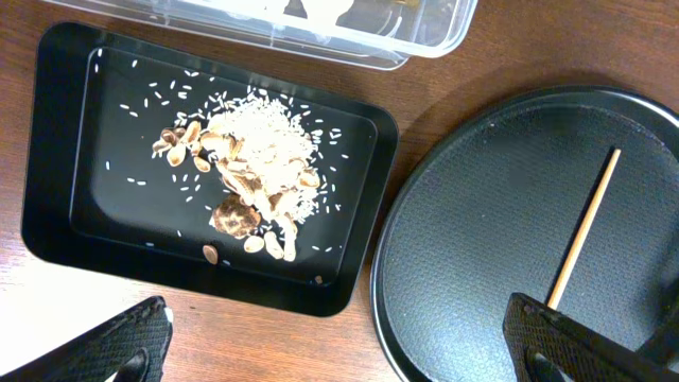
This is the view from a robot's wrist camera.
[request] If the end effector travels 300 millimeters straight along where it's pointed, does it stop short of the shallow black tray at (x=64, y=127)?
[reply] No
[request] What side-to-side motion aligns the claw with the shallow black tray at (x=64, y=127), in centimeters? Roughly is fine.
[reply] left: 23
